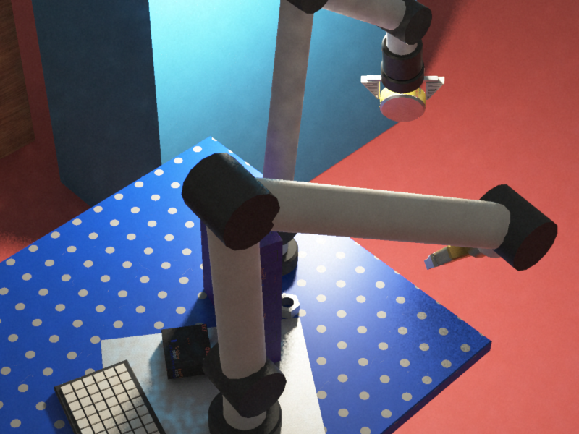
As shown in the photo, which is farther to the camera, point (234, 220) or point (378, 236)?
point (378, 236)

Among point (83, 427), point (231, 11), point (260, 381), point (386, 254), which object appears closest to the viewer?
point (260, 381)

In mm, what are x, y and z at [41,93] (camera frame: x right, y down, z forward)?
(-731, -364, 3613)

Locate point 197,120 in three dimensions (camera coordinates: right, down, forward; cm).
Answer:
(-21.5, -22.5, 285.2)

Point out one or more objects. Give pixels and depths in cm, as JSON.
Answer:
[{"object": "can", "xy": [402, 105], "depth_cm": 226.9}]

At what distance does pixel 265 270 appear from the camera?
1907 millimetres

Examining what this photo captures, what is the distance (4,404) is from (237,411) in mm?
400

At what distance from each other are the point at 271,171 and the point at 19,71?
1419 millimetres

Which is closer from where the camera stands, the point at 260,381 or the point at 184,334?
the point at 260,381

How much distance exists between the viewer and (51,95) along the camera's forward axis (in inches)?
122.23

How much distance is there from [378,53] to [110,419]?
1585 mm

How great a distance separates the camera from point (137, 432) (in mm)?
1958

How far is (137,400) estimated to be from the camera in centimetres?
200.3

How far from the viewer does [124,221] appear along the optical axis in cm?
231.6

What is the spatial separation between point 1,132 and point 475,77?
1.408m

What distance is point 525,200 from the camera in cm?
181.6

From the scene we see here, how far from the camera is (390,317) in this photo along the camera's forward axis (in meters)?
2.159

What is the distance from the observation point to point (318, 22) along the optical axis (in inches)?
117.75
